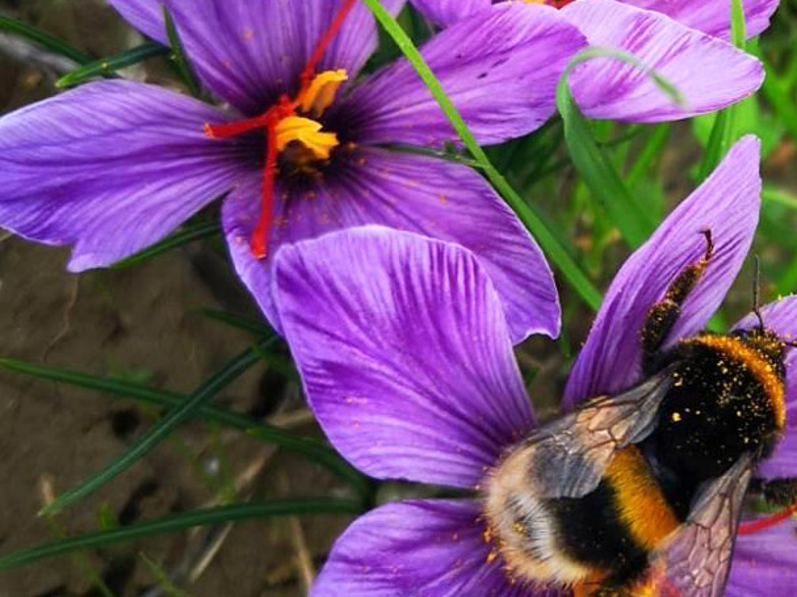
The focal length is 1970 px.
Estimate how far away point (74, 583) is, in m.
0.165
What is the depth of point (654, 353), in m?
0.148
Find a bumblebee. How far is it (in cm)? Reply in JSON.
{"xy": [647, 470], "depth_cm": 14.3}
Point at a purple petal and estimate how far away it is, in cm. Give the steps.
Pixel: (401, 209)
Opposite edges: (230, 196), (542, 256)
Size in the image = sqrt((542 - 230)**2 + (256 - 196)**2) = 318 px
Actual size ~ 2.4 cm
Distance from the camera = focal length * actual size / size in the image = 1970 * 2.4 / 318 = 14.9 cm
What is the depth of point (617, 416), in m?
0.142
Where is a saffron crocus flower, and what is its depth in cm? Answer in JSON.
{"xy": [475, 410], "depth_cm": 14.4}
